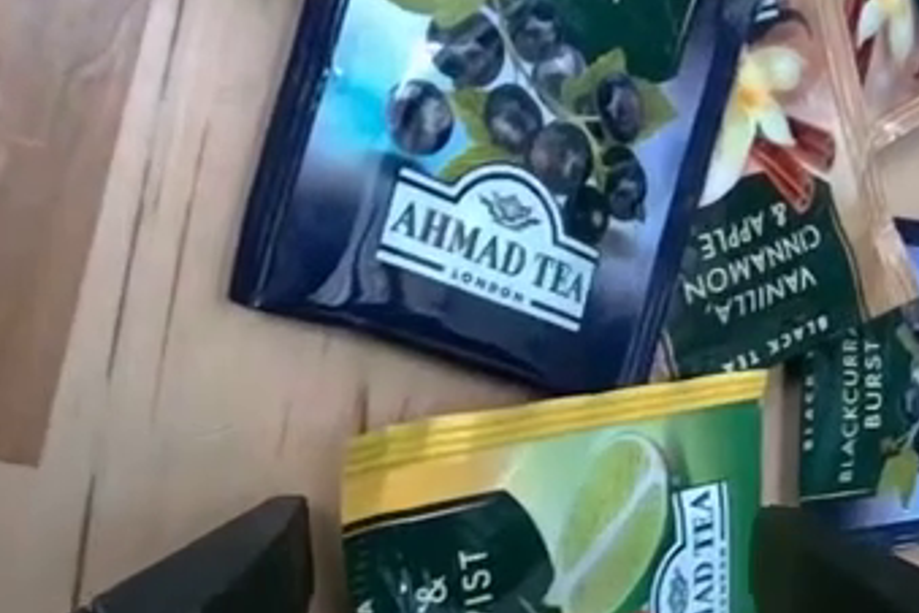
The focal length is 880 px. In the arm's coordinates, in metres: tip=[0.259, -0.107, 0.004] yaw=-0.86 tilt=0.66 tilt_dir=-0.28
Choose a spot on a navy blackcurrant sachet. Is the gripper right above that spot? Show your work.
Navy blackcurrant sachet: at (502, 120)
Where the gripper would land: (491, 537)
Gap right in the picture ≈ -0.001 m
Gap up in the picture ≈ 0.055 m
Picture right, in the arm's axes = (cos(yaw), sin(yaw)) = (cos(-0.86), sin(-0.86)) = (0.652, -0.758)
Picture up, in the arm's axes = (-sin(yaw), cos(yaw)) = (0.758, 0.652)
Move = gap right · picture right + gap up · picture up = -0.001 · (0.652, -0.758) + 0.055 · (0.758, 0.652) = (0.041, 0.037) m
Target = tip + move = (0.259, -0.107) + (0.041, 0.037) = (0.300, -0.070) m
Length of the move = √(0.041² + 0.037²) = 0.055 m
Lined up (within 0.02 m)? 0.055 ≥ 0.02, so no
